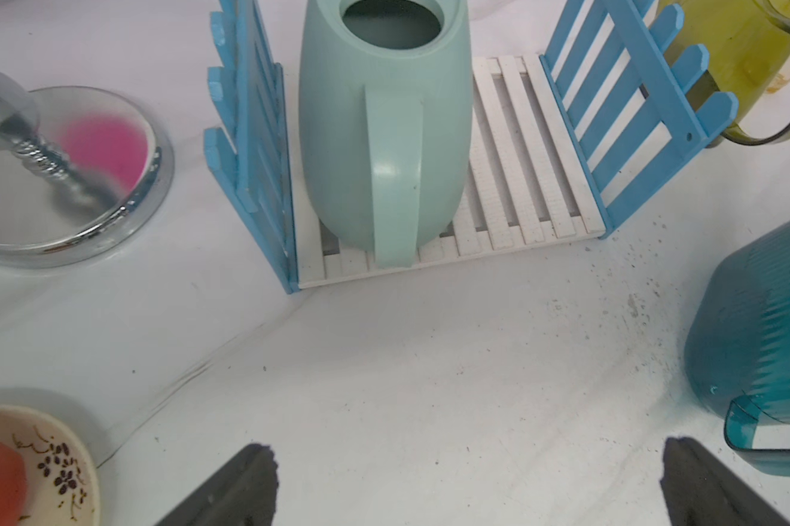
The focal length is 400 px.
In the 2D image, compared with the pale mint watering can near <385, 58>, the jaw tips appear lower.
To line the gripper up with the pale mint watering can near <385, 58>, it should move 3 cm to the left and 7 cm up.
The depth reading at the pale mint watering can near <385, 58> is 19 cm.
